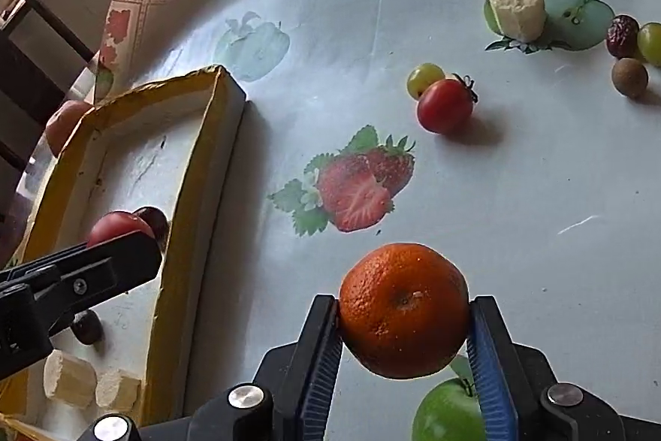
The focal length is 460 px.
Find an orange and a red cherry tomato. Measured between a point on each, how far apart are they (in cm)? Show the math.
Orange: pixel (403, 301), depth ≈ 11.0 cm
Red cherry tomato: pixel (445, 104), depth ≈ 25.4 cm
Offset across the image ≈ 7.8 cm
Depth offset = 25.4 - 11.0 = 14.4 cm
Distance = √(offset across the image² + depth offset²) = √(7.8² + 14.4²) = 16.4 cm
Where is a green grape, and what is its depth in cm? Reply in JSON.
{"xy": [653, 37], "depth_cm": 23.0}
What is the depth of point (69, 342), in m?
0.285
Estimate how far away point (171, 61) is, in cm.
42.5
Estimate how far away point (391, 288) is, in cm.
11.2
